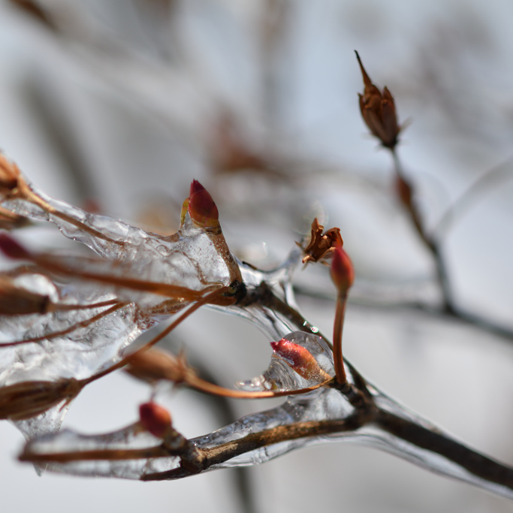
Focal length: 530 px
<question>Roughly how far is the red flower bud at x=300, y=360 from point x=391, y=430 in the actual scene? Tell me briefly.</question>
<answer>The distance separating the red flower bud at x=300, y=360 and point x=391, y=430 is roughly 14 millimetres.</answer>
<question>At what distance from the camera does point x=391, y=430 appear? Tell me briefly.</question>
<answer>Measured from the camera, point x=391, y=430 is 54 millimetres away.</answer>
<question>Distance of the dried flower head at x=28, y=397 from the lens? Tell me briefly.</question>
<answer>The dried flower head at x=28, y=397 has a depth from the camera of 48 millimetres.</answer>
<question>Tell me if the red flower bud at x=300, y=360 is nearer to the camera than 20 millimetres. Answer yes or no.</question>
<answer>no</answer>
